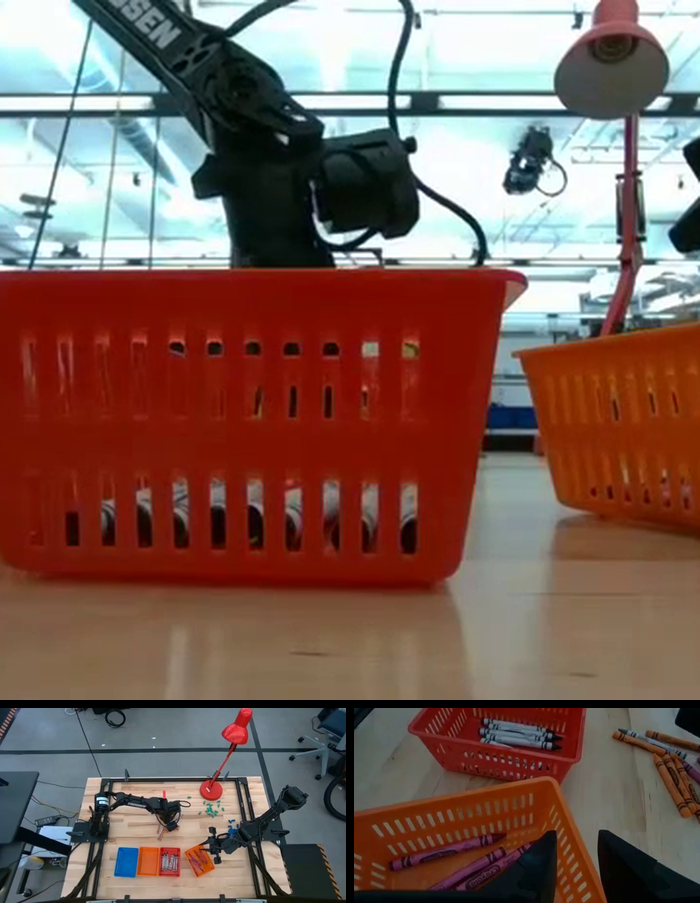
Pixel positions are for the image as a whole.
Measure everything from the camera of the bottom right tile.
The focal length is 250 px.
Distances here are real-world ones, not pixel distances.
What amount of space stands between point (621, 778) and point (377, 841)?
0.239 meters

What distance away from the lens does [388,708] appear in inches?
12.76

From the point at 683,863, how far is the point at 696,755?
6.63 inches

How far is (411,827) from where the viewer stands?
0.191 meters

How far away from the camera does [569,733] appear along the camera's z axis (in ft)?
0.942

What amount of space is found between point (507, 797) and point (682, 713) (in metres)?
0.175

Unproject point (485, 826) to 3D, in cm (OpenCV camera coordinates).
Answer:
(-3.4, 1.7, 21.2)

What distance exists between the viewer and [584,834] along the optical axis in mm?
230

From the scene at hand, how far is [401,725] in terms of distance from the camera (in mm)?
306

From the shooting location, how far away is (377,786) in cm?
25.3

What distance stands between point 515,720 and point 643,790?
0.176m

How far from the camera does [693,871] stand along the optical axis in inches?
8.28

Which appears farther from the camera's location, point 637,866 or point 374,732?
point 374,732

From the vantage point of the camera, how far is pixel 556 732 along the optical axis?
304 mm

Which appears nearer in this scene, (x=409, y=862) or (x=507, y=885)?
(x=507, y=885)

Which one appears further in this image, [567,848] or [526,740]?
[526,740]

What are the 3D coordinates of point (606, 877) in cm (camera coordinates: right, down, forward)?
(3.0, 2.7, 9.0)
